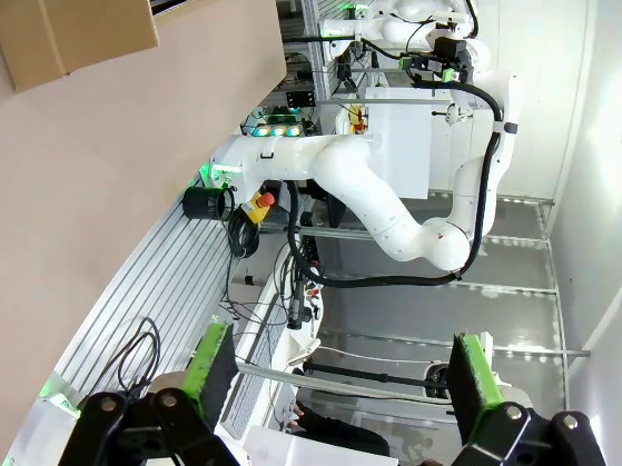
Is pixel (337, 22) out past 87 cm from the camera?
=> Yes.
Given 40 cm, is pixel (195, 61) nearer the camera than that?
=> No.
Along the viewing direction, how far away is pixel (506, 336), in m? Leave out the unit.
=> 3.030
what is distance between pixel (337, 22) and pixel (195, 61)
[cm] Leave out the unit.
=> 140.7
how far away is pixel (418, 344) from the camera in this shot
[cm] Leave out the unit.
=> 308.8
